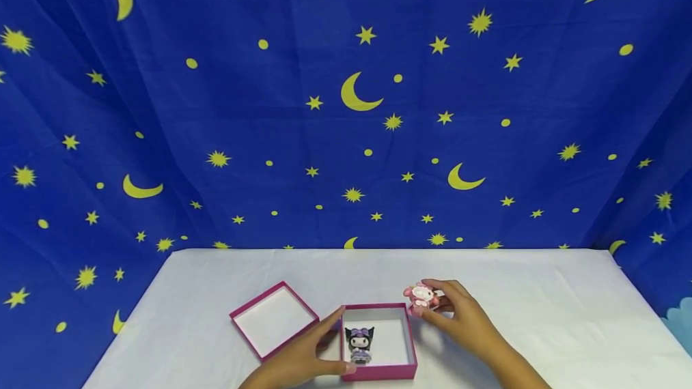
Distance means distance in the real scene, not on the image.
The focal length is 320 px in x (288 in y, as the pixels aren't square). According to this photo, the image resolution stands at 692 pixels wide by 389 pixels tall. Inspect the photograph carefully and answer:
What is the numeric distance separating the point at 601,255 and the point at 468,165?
414 mm

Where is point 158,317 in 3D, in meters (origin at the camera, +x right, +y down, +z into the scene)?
(-0.368, 0.268, 0.632)

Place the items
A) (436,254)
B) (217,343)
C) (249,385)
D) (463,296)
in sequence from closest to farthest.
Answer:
(249,385), (463,296), (217,343), (436,254)

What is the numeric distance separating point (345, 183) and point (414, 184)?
138 millimetres

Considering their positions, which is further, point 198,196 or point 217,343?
point 198,196

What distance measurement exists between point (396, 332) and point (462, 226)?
0.940ft

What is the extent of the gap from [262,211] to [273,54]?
0.351 meters

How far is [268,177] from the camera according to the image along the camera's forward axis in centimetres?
63.8

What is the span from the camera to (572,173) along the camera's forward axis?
60.6 centimetres

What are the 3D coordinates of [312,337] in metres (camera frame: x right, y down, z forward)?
(-0.052, 0.251, 0.506)

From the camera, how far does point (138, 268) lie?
66.0 cm

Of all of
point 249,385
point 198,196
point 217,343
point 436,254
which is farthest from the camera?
point 436,254

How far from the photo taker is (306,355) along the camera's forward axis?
46.8 cm

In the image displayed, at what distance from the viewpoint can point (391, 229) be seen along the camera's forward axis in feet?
2.382

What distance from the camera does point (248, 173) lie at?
2.053ft

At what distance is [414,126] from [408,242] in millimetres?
314

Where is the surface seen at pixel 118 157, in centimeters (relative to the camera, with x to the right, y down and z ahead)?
(-40.3, -7.4, 57.7)

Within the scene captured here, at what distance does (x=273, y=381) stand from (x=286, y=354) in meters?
0.043

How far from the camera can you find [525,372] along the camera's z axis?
414 mm

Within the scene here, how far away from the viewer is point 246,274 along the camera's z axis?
0.714m

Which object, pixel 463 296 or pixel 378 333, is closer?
pixel 463 296

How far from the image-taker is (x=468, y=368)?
520mm

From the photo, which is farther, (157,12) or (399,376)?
(399,376)
